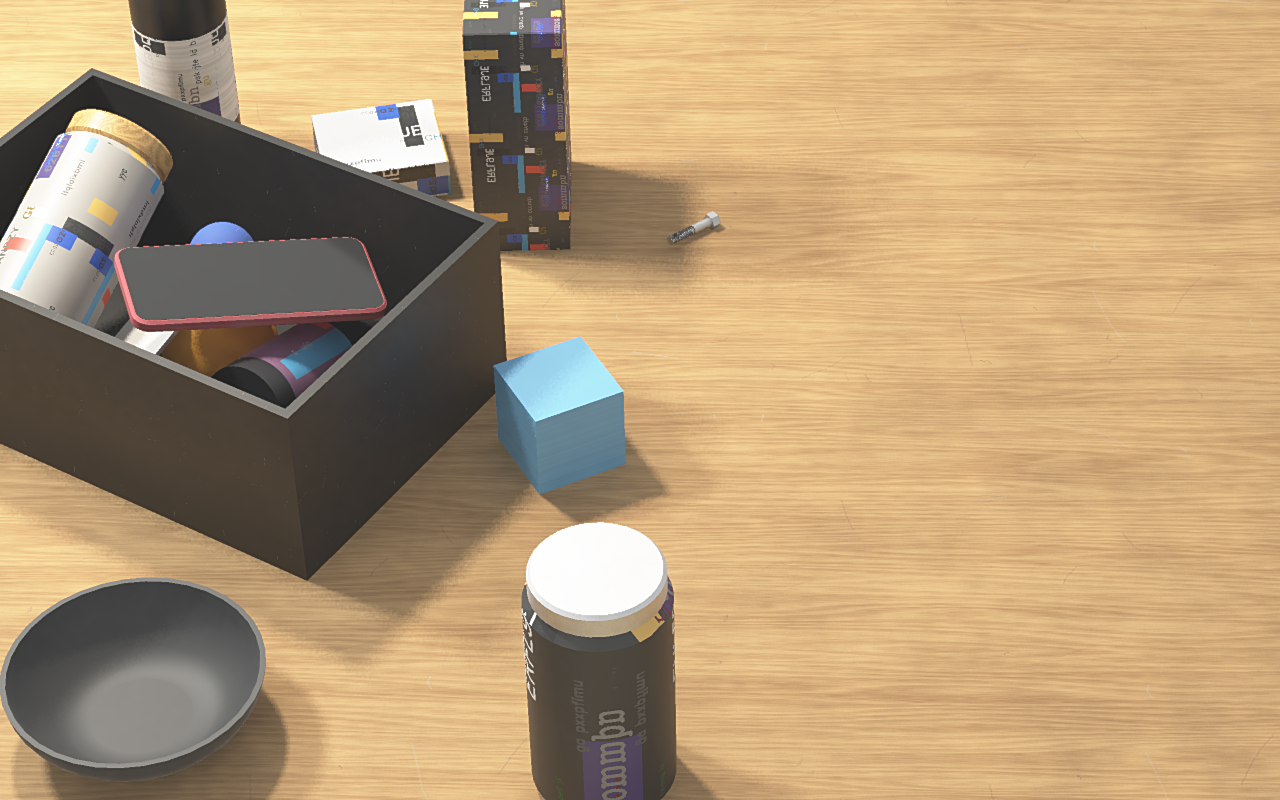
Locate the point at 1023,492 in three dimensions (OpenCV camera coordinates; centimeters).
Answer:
(21.9, 5.3, 179.4)

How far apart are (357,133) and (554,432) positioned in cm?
33.8

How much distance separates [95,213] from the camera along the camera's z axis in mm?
1810

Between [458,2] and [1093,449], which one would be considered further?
[458,2]

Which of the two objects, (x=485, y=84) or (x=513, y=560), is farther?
(x=485, y=84)

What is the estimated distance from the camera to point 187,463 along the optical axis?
1748 millimetres

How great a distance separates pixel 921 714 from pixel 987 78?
58.7 centimetres

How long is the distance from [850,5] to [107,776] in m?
0.845

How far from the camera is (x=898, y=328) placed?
1907 millimetres

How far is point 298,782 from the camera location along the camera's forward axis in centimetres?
163.6

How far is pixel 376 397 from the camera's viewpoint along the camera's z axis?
1.746m

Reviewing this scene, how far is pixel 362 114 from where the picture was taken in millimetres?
2039

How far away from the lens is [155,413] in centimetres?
173.6

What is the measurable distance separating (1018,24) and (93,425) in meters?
0.731

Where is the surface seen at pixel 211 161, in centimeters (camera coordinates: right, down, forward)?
(-25.9, -14.4, 190.2)

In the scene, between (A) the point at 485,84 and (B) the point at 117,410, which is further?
(A) the point at 485,84

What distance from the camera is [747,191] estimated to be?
2014 millimetres
